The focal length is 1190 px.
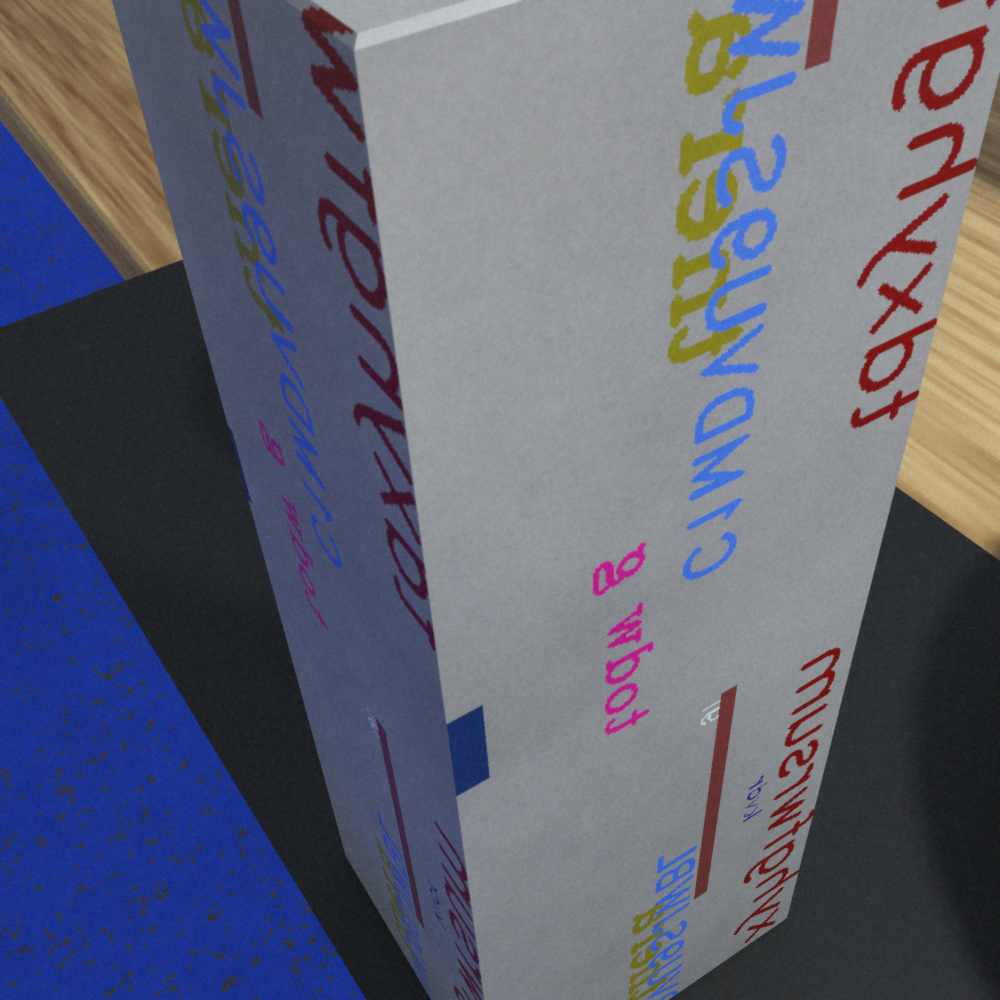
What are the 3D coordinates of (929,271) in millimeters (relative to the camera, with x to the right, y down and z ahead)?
(51, -27, 141)

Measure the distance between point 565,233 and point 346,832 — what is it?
183 mm

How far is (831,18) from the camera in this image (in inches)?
4.26

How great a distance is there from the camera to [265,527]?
19.1 cm

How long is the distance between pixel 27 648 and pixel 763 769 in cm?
149.5

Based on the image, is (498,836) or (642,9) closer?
(642,9)

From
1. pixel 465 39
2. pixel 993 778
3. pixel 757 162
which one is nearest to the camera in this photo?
pixel 465 39

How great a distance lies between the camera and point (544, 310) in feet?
0.361

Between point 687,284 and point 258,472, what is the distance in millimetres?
82

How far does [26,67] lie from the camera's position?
60.1 centimetres

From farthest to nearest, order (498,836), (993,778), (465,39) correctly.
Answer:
(993,778) → (498,836) → (465,39)

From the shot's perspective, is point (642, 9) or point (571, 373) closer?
point (642, 9)

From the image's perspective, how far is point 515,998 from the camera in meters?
0.202

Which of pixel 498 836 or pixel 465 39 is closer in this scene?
pixel 465 39

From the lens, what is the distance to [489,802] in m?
0.158

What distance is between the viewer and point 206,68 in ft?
0.383

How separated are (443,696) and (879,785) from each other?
17.9 cm

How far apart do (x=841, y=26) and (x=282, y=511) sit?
10.1 centimetres

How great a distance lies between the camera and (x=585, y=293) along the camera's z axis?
112 mm

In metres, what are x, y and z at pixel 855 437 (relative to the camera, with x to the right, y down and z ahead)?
(0.046, -0.008, 0.154)

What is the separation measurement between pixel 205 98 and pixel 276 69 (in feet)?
0.082

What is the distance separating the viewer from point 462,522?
0.398 ft

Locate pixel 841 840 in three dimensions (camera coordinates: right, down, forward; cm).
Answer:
(7.8, 7.8, 27.2)
